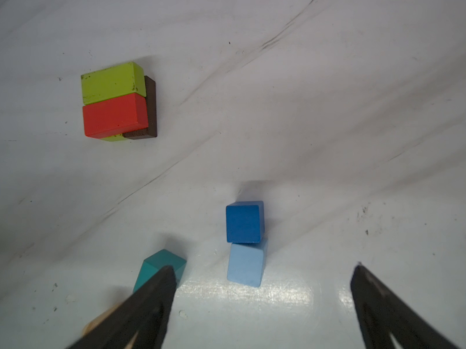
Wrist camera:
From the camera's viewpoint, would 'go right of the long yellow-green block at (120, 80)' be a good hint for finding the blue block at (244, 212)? Yes
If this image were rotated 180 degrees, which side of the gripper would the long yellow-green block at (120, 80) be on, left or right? Right
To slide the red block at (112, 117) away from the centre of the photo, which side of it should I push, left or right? Right
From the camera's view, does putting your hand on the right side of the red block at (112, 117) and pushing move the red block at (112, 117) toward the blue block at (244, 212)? No
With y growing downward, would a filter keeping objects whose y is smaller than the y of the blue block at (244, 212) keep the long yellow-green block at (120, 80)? Yes
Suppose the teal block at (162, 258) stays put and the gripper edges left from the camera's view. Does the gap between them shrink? Yes
